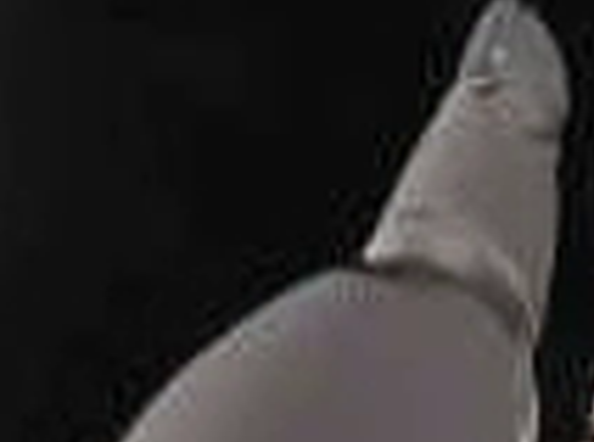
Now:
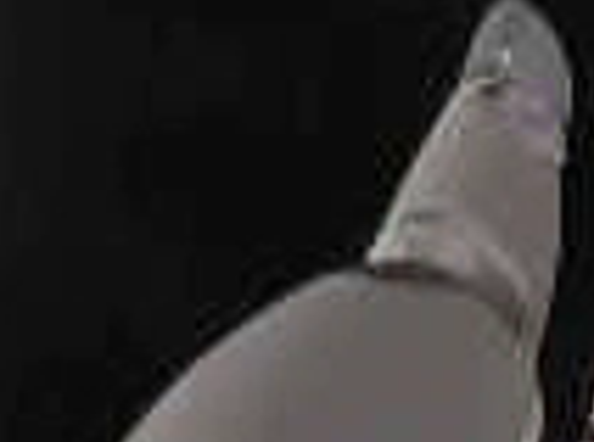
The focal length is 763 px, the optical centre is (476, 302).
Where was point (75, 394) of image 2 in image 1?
[99, 397]
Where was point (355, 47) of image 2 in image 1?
[368, 53]
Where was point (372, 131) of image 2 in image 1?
[387, 135]
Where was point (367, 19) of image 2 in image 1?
[379, 25]
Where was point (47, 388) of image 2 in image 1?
[71, 392]
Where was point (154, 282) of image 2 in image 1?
[174, 286]
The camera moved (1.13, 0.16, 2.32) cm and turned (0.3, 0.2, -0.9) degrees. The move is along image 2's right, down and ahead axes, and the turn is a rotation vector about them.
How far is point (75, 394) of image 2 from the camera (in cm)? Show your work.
Same point in image 1: (99, 397)
Lens distortion: too large to triangulate
Depth ≈ 75.3 cm
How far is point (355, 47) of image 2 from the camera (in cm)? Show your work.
Same point in image 1: (368, 53)
Lens distortion: too large to triangulate
Depth ≈ 79.8 cm
